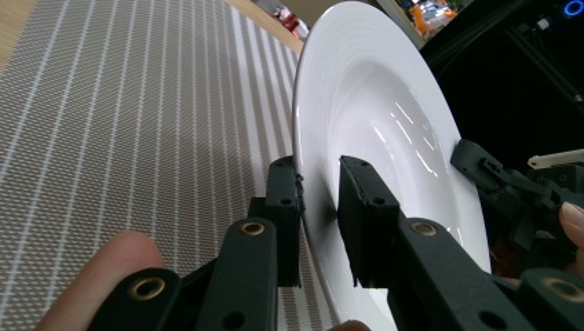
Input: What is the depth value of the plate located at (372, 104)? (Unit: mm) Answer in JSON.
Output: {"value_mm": 199}
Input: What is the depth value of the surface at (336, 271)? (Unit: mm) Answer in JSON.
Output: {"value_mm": 95}
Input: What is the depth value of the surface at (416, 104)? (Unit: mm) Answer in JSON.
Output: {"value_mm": 217}
